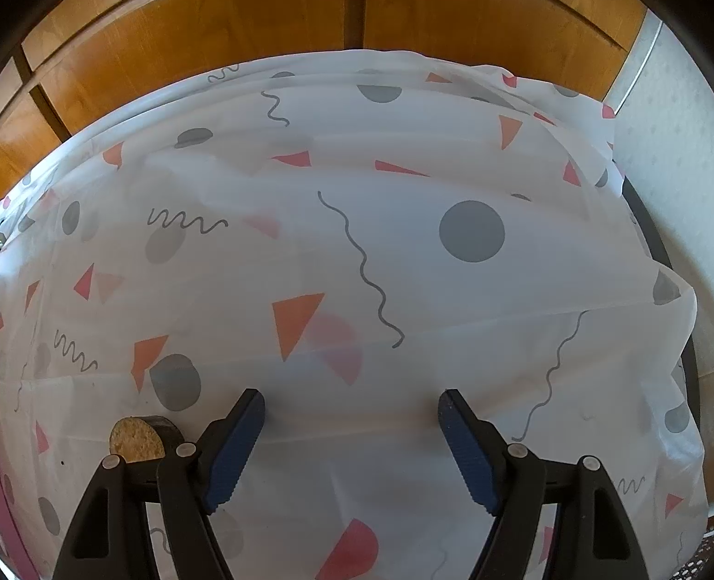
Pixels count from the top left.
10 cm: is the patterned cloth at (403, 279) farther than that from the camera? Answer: Yes.
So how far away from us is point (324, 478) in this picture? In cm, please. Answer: Around 10.2 cm.
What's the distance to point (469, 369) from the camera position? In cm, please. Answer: Around 12.3 cm.
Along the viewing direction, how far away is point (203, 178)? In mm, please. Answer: Around 158 mm.
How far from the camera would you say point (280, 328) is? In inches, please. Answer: Around 5.1 in.
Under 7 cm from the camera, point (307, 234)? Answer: No.
